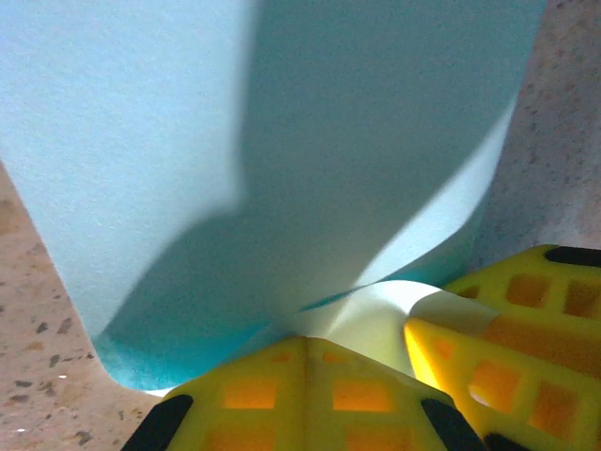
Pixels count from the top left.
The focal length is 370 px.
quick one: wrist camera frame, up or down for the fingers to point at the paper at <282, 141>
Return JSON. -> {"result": "up"}
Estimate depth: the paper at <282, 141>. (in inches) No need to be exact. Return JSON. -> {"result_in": 3}
